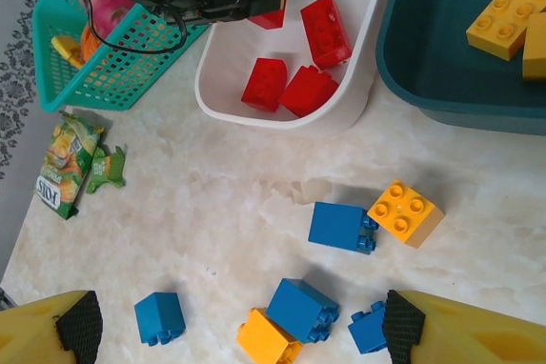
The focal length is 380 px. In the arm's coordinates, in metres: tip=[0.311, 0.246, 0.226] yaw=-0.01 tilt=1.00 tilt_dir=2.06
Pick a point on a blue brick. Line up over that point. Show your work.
Blue brick: at (341, 226)
Going straight down, the gripper lands at: (430, 313)
Gap right in the picture ~ -0.044 m
Gap up in the picture ~ 0.061 m
Picture right, in the arm's axes = (cos(yaw), sin(yaw)) = (cos(-0.01), sin(-0.01)) = (1.000, -0.010)
Picture up, in the arm's axes = (-sin(yaw), cos(yaw)) = (0.010, 1.000)
Move = gap right * picture right + gap up * picture up = -0.044 * (1.000, -0.010) + 0.061 * (0.010, 1.000) = (-0.043, 0.061) m
Goal = tip + move = (0.311, 0.246) + (-0.043, 0.061) = (0.268, 0.307) m
Distance to move = sqrt((-0.043)**2 + 0.061**2) = 0.075 m
Already lined up (within 0.02 m)? 0.075 >= 0.02, so no
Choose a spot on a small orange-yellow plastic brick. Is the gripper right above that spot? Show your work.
Small orange-yellow plastic brick: at (495, 32)
Going straight down, the gripper lands at: (430, 313)
Gap right in the picture ~ 0.079 m
Gap up in the picture ~ 0.178 m
Picture right, in the arm's axes = (cos(yaw), sin(yaw)) = (cos(-0.01), sin(-0.01)) = (1.000, -0.010)
Picture up, in the arm's axes = (-sin(yaw), cos(yaw)) = (0.010, 1.000)
Move = gap right * picture right + gap up * picture up = 0.079 * (1.000, -0.010) + 0.178 * (0.010, 1.000) = (0.081, 0.177) m
Goal = tip + move = (0.311, 0.246) + (0.081, 0.177) = (0.392, 0.423) m
Distance to move = sqrt(0.081**2 + 0.177**2) = 0.195 m
Lined up (within 0.02 m)? 0.195 >= 0.02, so no
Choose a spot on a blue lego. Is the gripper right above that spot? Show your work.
Blue lego: at (305, 313)
Going straight down, the gripper lands at: (430, 313)
Gap right in the picture ~ -0.078 m
Gap up in the picture ~ 0.000 m
Picture right, in the arm's axes = (cos(yaw), sin(yaw)) = (cos(-0.01), sin(-0.01)) = (1.000, -0.010)
Picture up, in the arm's axes = (-sin(yaw), cos(yaw)) = (0.010, 1.000)
Move = gap right * picture right + gap up * picture up = -0.078 * (1.000, -0.010) + 0.000 * (0.010, 1.000) = (-0.078, 0.001) m
Goal = tip + move = (0.311, 0.246) + (-0.078, 0.001) = (0.233, 0.247) m
Distance to move = sqrt((-0.078)**2 + 0.001**2) = 0.078 m
Lined up (within 0.02 m)? 0.078 >= 0.02, so no
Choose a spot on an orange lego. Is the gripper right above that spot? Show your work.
Orange lego: at (405, 213)
Going straight down, the gripper lands at: (430, 313)
Gap right in the picture ~ 0.003 m
Gap up in the picture ~ 0.061 m
Picture right, in the arm's axes = (cos(yaw), sin(yaw)) = (cos(-0.01), sin(-0.01)) = (1.000, -0.010)
Picture up, in the arm's axes = (-sin(yaw), cos(yaw)) = (0.010, 1.000)
Move = gap right * picture right + gap up * picture up = 0.003 * (1.000, -0.010) + 0.061 * (0.010, 1.000) = (0.004, 0.061) m
Goal = tip + move = (0.311, 0.246) + (0.004, 0.061) = (0.315, 0.307) m
Distance to move = sqrt(0.004**2 + 0.061**2) = 0.061 m
Lined up (within 0.02 m)? 0.061 >= 0.02, so no
